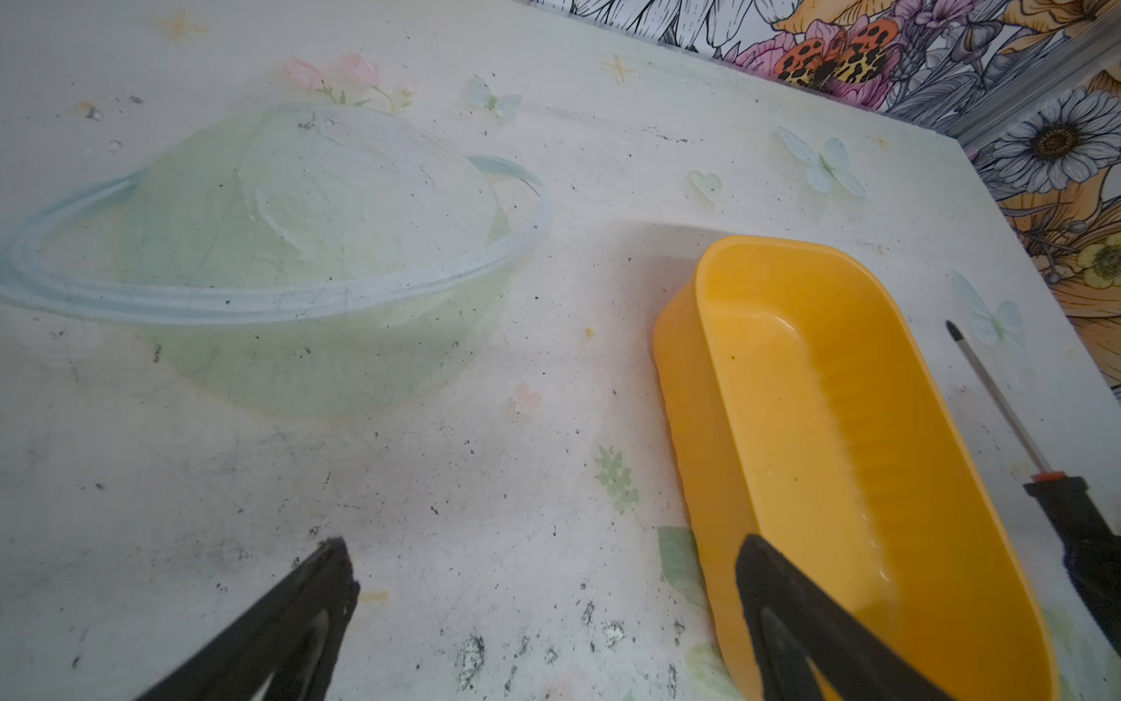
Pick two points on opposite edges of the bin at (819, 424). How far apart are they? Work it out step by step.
True span ≈ 16.9 cm
Edge pixels: (689, 517), (968, 451)
Apparent span = sqrt((968 - 689)^2 + (517 - 451)^2) = 287 px
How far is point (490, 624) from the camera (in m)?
0.18
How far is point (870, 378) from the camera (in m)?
0.27
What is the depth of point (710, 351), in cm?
19.8
